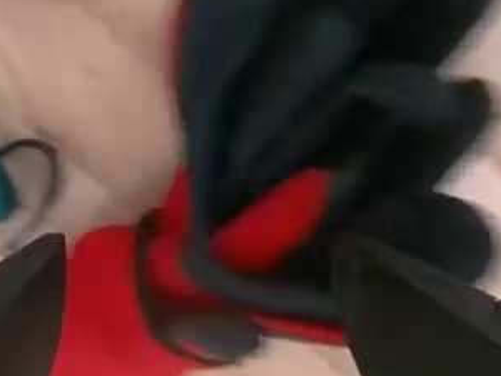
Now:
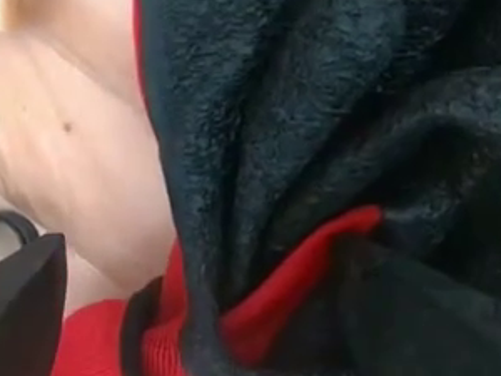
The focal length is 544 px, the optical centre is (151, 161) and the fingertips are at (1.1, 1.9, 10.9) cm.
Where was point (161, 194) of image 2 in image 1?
[165, 134]
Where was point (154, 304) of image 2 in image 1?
[156, 223]
